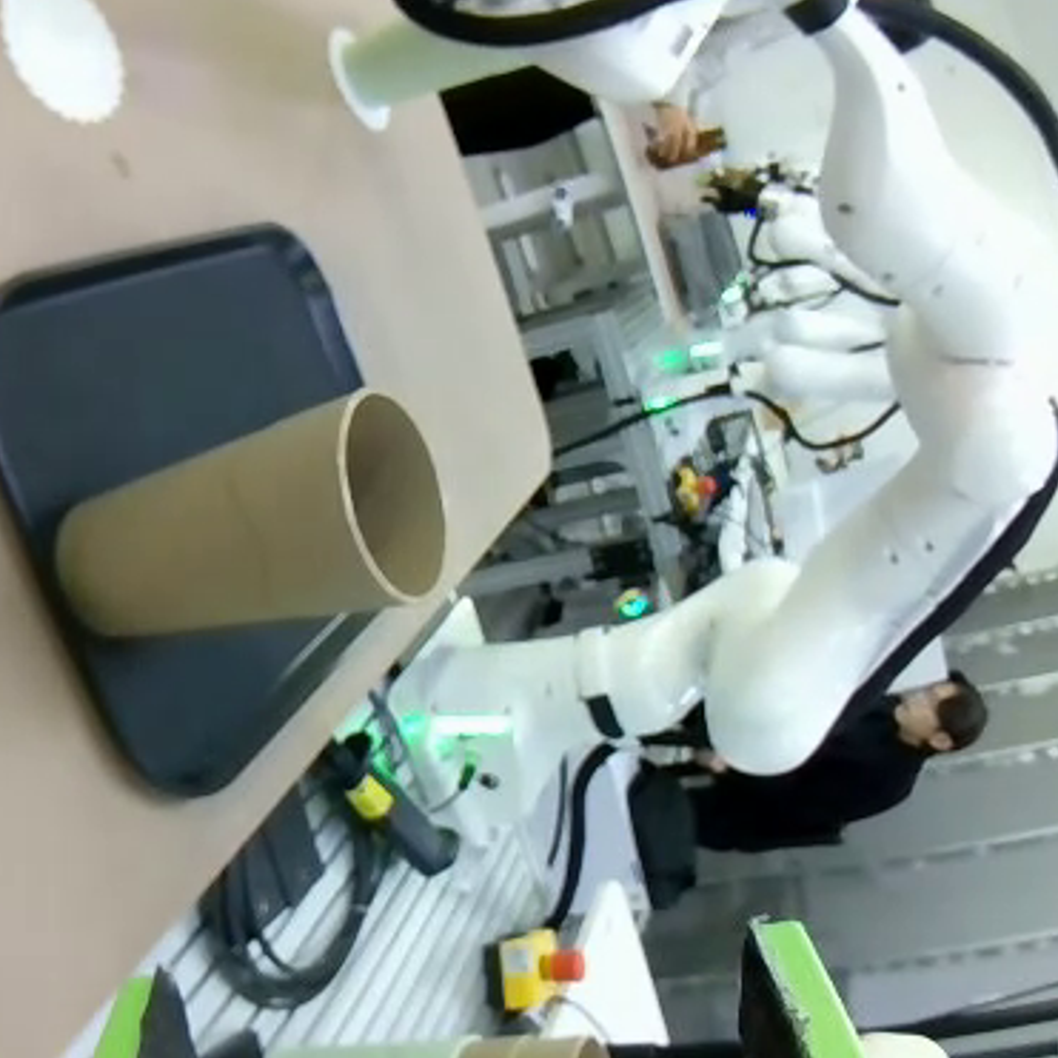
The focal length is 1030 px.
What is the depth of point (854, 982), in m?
3.255
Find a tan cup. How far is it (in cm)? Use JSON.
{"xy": [309, 517], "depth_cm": 35.8}
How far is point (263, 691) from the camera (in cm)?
54.7
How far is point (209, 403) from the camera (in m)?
0.532
